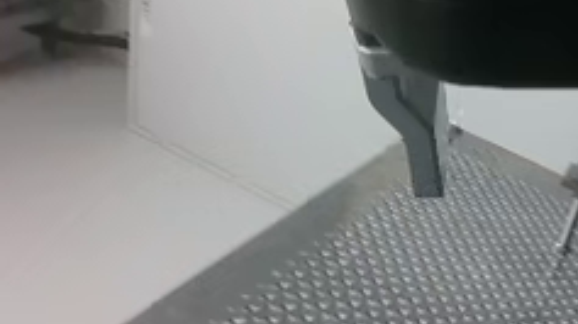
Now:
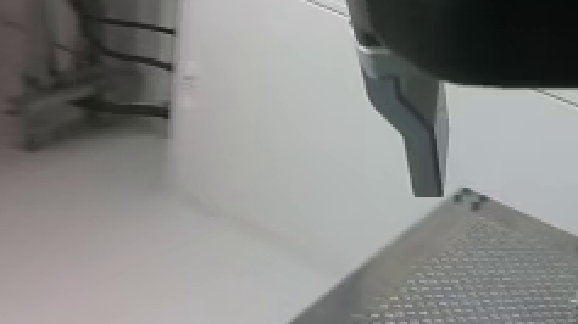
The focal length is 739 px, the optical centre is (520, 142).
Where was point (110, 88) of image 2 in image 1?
[66, 15]
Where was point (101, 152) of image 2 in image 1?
[55, 83]
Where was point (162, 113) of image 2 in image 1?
[122, 43]
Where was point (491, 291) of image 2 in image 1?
[463, 230]
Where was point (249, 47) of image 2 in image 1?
out of view
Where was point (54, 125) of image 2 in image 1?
[5, 53]
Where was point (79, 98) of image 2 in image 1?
[32, 25]
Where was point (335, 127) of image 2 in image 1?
[303, 59]
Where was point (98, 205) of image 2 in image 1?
[50, 139]
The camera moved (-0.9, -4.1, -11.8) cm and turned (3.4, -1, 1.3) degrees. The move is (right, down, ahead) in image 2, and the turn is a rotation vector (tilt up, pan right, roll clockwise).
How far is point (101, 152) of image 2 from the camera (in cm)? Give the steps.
In image 1: (55, 83)
Lens distortion: small
Corrected for the turn = (55, 83) rotated by (-3.4, 1, -1.3) degrees = (73, 138)
Disparity in x = 73 - 101 = -28 px
Pixels from centre = 73 - 520 = -447 px
Depth = (focal length * move right - pixels from centre * move ahead) / disparity = (739 * (-0.9) - (-447) * (-11.8)) / (-28) = (-665.1 - 5274.6) / (-28) = -5939.7 / (-28) = 212.1 cm
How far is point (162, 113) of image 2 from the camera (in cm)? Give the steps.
In image 1: (122, 43)
Lens distortion: small
Corrected for the turn = (122, 43) rotated by (-3.4, 1, -1.3) degrees = (139, 97)
Disparity in x = 139 - 162 = -23 px
Pixels from centre = 139 - 520 = -381 px
Depth = (focal length * move right - pixels from centre * move ahead) / disparity = (739 * (-0.9) - (-381) * (-11.8)) / (-23) = (-665.1 - 4495.8) / (-23) = -5160.9 / (-23) = 224.4 cm
